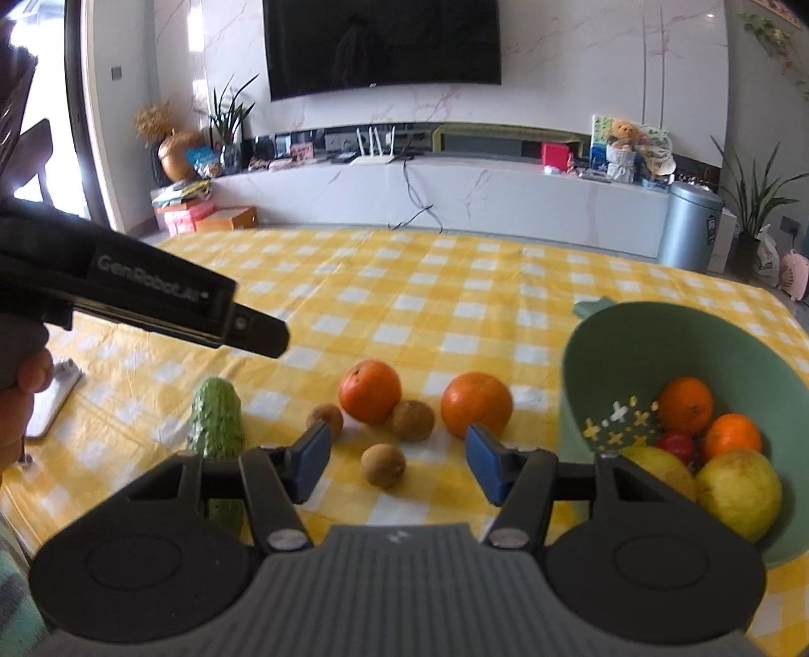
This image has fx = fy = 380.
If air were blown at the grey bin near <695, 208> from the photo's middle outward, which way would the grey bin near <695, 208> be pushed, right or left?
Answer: right
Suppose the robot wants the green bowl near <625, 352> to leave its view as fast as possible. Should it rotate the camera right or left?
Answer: left
